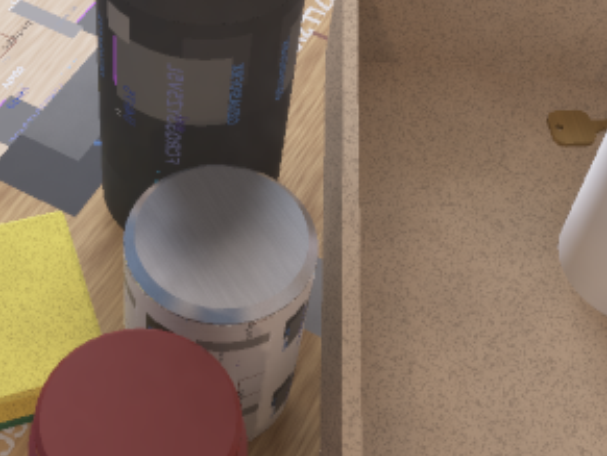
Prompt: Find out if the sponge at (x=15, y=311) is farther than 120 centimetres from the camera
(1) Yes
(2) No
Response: 2

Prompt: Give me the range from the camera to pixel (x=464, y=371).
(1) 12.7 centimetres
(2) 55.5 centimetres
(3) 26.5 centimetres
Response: 2

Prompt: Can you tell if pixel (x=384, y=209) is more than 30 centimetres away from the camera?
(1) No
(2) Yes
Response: 2

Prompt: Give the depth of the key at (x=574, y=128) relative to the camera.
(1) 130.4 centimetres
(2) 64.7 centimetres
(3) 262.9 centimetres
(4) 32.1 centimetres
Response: 2

